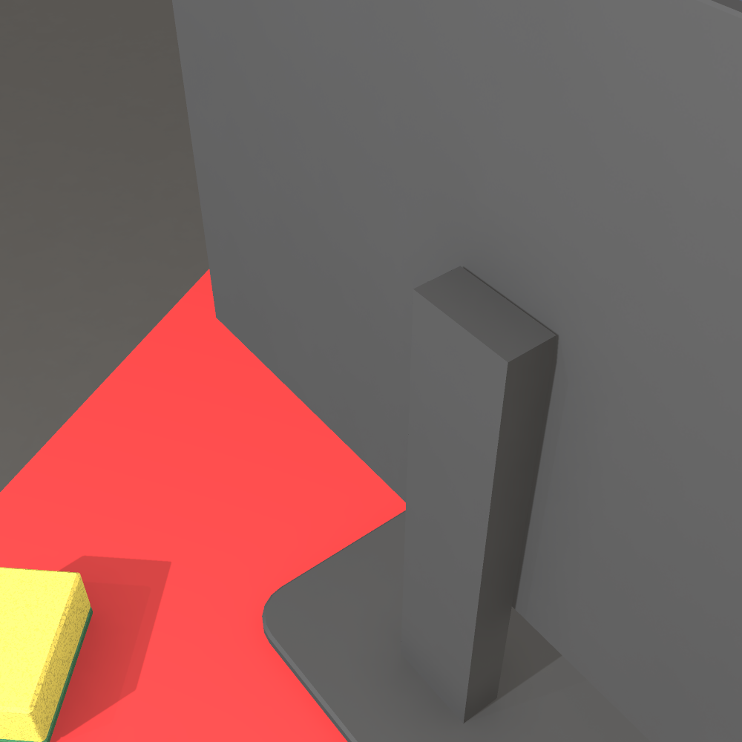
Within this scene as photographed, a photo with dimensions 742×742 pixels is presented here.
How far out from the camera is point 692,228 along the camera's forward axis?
0.307 meters

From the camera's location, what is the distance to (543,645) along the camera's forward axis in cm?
59.0

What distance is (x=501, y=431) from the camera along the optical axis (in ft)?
1.302

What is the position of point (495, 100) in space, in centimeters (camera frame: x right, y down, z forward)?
(4.4, -9.5, 35.5)

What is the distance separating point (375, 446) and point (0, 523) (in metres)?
0.280

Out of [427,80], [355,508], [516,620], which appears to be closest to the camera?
[427,80]

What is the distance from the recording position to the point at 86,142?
2.533 metres

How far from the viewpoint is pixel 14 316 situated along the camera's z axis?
203.3 centimetres

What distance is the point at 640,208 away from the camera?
12.64 inches

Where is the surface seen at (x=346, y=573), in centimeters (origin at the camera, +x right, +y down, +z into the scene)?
(-1.6, 12.6, 62.8)

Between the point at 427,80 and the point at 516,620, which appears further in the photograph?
the point at 516,620

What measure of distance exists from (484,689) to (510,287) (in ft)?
0.836

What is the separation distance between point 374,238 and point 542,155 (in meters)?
0.129

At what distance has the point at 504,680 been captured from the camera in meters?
0.574

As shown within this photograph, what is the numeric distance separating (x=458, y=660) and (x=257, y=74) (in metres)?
0.312

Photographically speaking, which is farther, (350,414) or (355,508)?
(355,508)

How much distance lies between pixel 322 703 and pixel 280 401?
9.98 inches

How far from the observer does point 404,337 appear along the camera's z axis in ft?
1.572

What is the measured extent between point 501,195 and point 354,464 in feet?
1.191

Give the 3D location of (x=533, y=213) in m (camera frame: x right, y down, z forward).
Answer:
(0.059, -0.057, 0.365)

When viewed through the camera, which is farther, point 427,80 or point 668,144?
point 427,80

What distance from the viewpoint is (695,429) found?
0.344m

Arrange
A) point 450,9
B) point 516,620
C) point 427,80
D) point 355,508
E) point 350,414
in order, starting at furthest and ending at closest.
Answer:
point 355,508, point 516,620, point 350,414, point 427,80, point 450,9
